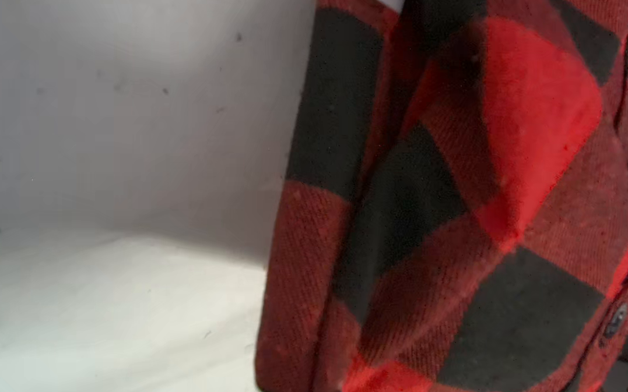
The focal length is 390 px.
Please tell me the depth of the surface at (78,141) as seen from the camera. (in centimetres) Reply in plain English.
The estimated depth of the surface at (78,141) from the camera is 8.9 centimetres.
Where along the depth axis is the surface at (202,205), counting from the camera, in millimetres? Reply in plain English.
Looking through the camera, the surface at (202,205) is about 115 millimetres away.
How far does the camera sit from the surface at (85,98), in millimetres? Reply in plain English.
The distance from the camera to the surface at (85,98) is 85 millimetres.
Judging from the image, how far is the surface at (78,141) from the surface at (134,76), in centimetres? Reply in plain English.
The segment joining the surface at (78,141) and the surface at (134,76) has a length of 1.9 centimetres.
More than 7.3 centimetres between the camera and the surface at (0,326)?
Yes
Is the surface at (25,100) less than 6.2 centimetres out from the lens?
No
